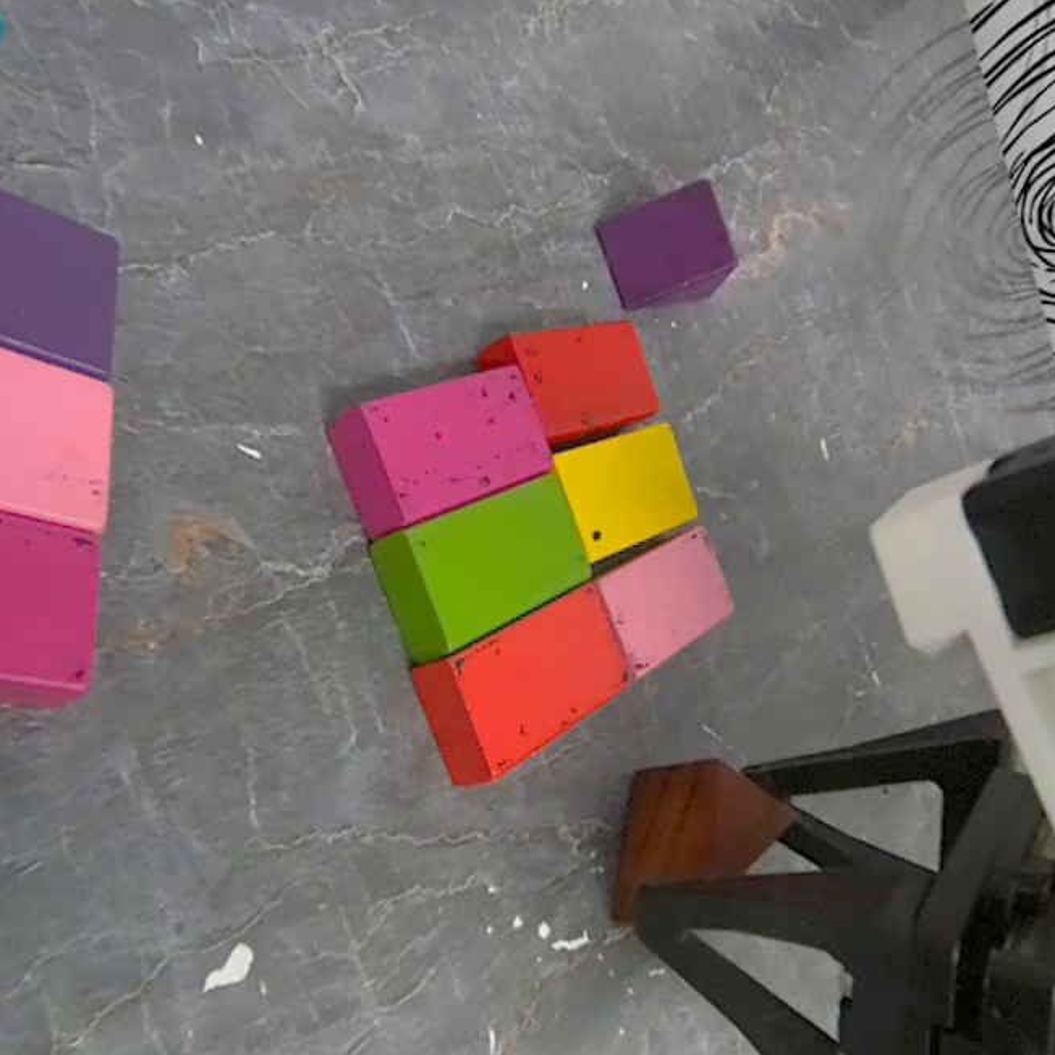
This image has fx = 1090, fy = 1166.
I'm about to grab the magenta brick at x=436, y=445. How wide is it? 2.9 cm.
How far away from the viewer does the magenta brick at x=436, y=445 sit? 26.6 cm.
